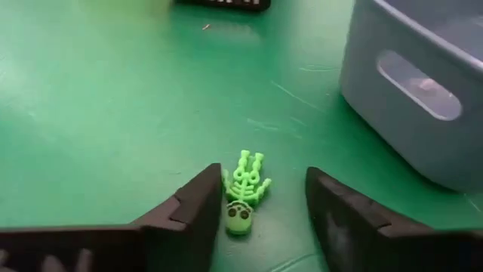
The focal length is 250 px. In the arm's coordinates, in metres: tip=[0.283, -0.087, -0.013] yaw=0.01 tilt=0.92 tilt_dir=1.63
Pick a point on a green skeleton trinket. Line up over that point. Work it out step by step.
Green skeleton trinket: at (243, 192)
Going straight down, the gripper lands at: (267, 177)
Error right in the picture ≈ -0.010 m
Error up in the picture ≈ -0.010 m
Picture right, in the arm's axes = (cos(yaw), sin(yaw)) = (cos(0.01), sin(0.01)) = (1.000, 0.010)
Picture up, in the arm's axes = (-sin(yaw), cos(yaw)) = (-0.010, 1.000)
Move = error right × picture right + error up × picture up = -0.010 × (1.000, 0.010) + (-0.010) × (-0.010, 1.000) = (-0.010, -0.010) m
Target = tip + move = (0.283, -0.087) + (-0.010, -0.010) = (0.273, -0.097) m
Distance to move = √((-0.010)² + (-0.010)²) = 0.014 m
Lined up before the move (within 0.02 m)? 0.014 < 0.02, so yes
